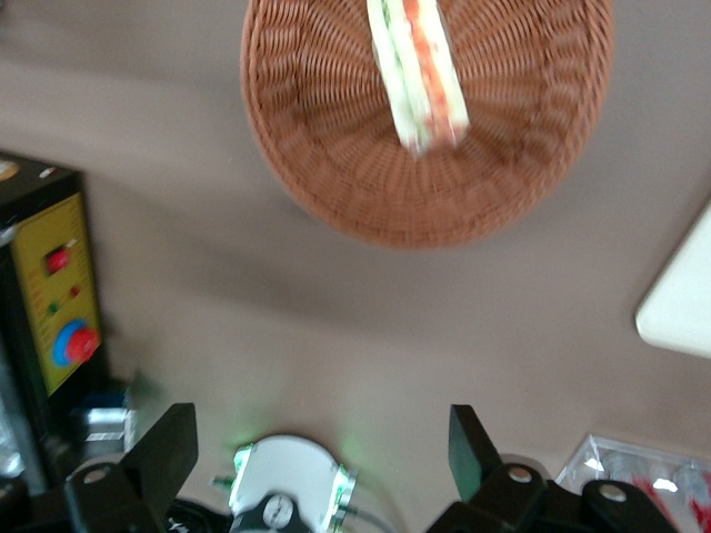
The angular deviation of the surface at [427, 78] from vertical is 46°.
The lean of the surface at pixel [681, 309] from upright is 89°.
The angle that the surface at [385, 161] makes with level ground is 1°.
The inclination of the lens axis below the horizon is 59°.
